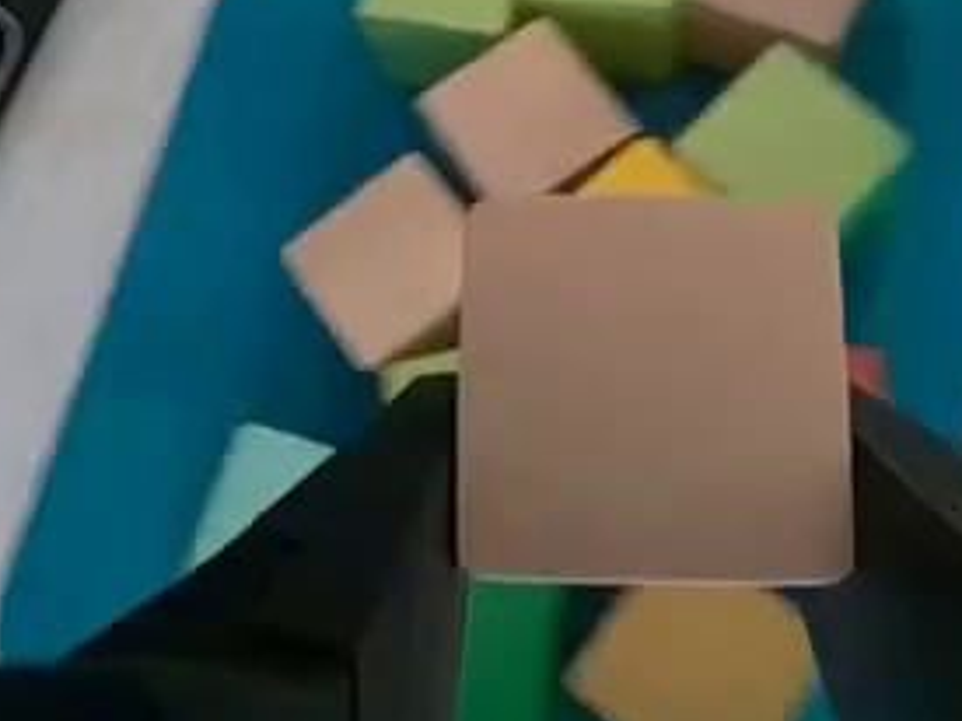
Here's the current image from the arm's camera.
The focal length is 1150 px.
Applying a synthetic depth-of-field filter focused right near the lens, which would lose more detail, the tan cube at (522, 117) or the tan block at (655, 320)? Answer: The tan cube.
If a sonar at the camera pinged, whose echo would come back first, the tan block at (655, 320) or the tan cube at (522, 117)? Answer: The tan block.
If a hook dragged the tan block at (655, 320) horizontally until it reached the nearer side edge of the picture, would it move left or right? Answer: Right.
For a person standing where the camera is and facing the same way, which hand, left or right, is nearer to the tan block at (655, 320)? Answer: Right.
